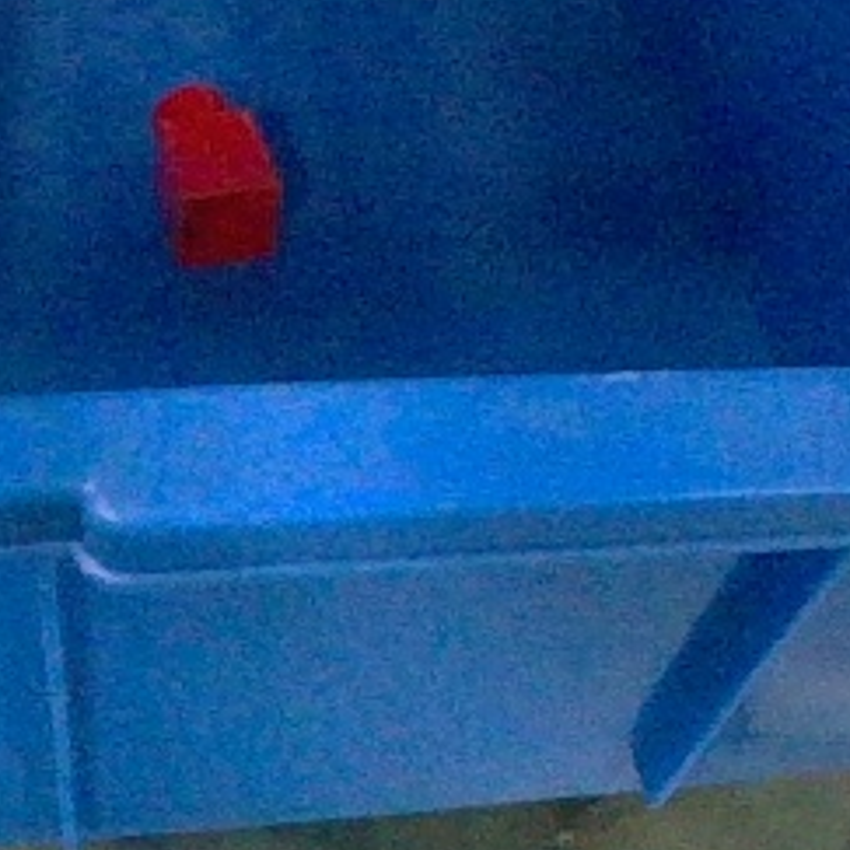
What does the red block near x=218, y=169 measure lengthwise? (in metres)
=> 0.057
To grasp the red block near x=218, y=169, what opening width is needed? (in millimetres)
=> 36
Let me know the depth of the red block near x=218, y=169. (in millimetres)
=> 429
